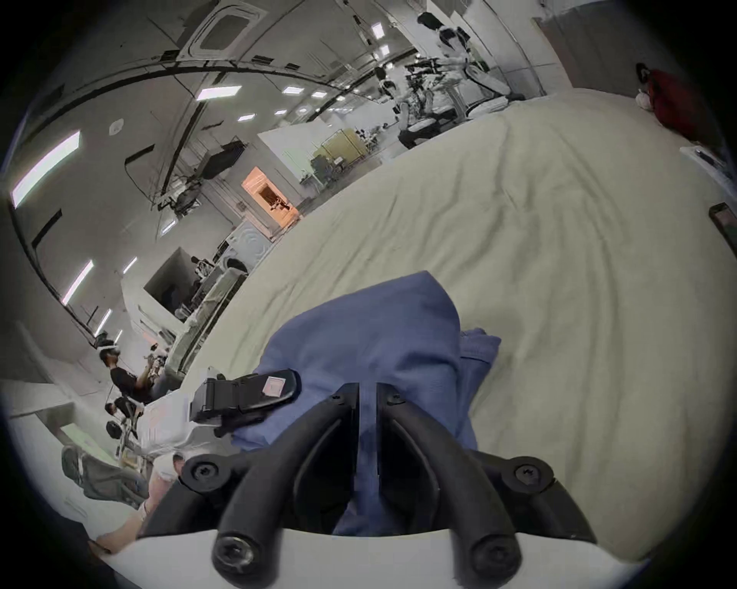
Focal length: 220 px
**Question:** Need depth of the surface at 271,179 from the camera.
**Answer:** 245.0 in

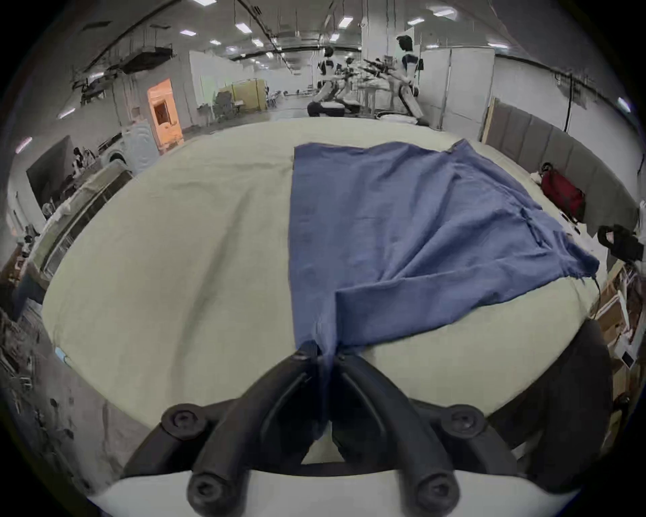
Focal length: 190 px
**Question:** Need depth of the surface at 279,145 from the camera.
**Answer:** 16.7 in

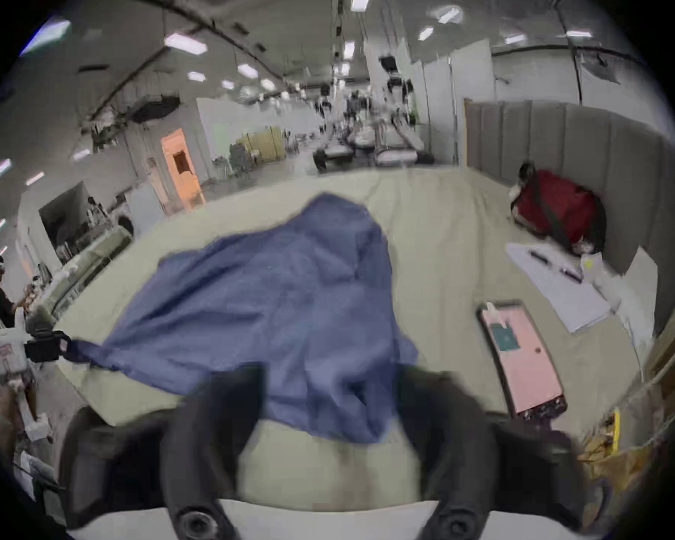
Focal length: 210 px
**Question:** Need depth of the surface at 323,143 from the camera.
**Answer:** 133.4 in

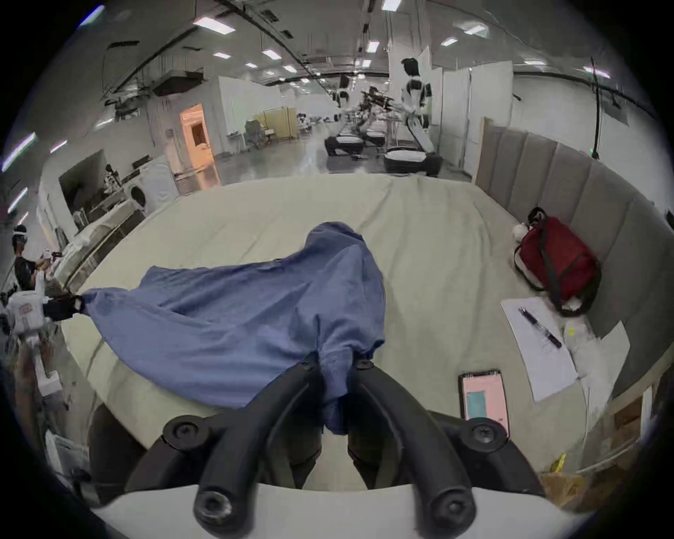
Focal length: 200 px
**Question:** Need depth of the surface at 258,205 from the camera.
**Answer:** 27.5 in

